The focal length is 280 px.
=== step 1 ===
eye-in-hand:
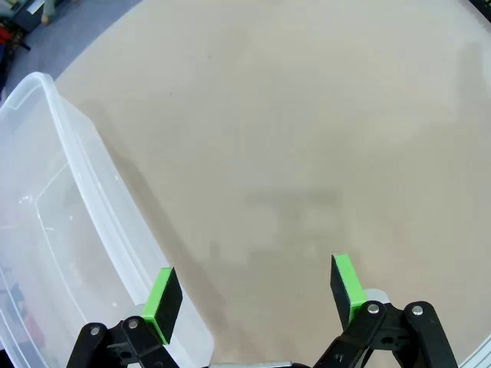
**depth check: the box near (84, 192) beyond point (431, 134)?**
nope

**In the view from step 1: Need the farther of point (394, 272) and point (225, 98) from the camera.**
point (225, 98)

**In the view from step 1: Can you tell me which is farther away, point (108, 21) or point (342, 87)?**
point (108, 21)

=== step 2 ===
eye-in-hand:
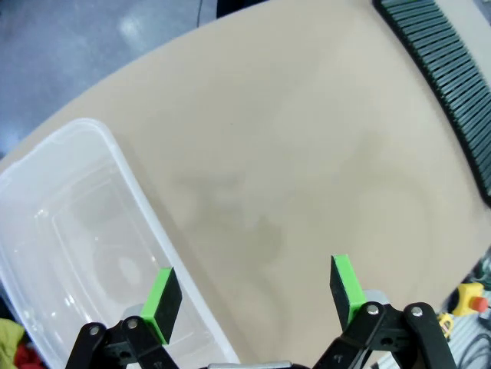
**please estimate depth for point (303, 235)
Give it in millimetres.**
363 mm

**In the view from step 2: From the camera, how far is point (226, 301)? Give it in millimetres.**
346 mm

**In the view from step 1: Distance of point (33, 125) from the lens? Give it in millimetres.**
246 mm

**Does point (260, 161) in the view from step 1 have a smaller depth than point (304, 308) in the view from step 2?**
yep

